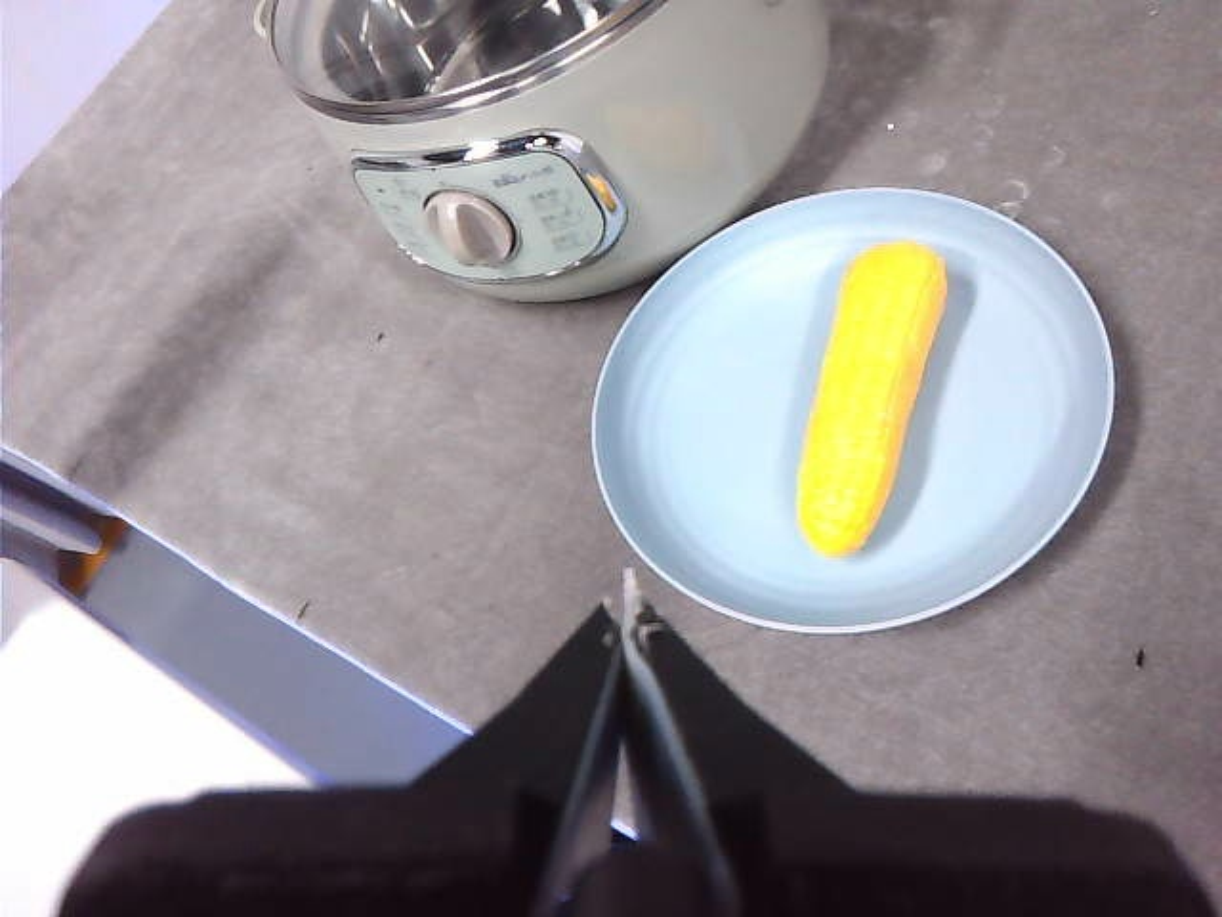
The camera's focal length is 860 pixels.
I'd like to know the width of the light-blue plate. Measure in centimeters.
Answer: 20.1 centimetres
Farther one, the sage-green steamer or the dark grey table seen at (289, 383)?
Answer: the dark grey table
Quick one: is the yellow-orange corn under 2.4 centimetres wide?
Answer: no
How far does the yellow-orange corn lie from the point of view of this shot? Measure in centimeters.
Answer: 31.6 centimetres
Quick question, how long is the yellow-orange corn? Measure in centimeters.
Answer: 12.8 centimetres
